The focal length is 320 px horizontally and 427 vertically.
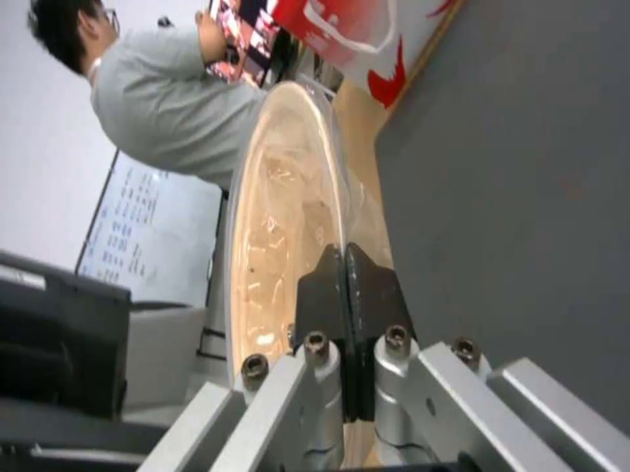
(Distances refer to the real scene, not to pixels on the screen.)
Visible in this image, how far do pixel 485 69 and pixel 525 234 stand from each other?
8.35 inches

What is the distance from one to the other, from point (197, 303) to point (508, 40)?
2.420 meters

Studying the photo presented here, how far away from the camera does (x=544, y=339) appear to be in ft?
1.046

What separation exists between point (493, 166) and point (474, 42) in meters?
0.179

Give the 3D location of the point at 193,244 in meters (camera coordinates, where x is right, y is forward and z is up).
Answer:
(-0.997, 2.597, -0.025)

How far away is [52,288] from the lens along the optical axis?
0.466 m

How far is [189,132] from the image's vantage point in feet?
3.523

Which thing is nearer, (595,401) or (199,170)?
(595,401)

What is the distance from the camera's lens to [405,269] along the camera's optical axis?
0.535 m

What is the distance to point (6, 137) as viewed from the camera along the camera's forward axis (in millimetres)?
2372

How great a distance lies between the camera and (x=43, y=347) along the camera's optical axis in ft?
1.680

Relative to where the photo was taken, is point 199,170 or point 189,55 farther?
point 199,170

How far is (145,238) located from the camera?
240.5 cm

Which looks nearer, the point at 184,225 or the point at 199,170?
the point at 199,170

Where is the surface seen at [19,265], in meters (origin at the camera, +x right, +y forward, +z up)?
(-0.429, 0.454, -0.026)

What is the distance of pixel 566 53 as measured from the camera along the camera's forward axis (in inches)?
14.15

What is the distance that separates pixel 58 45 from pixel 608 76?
1.395 meters
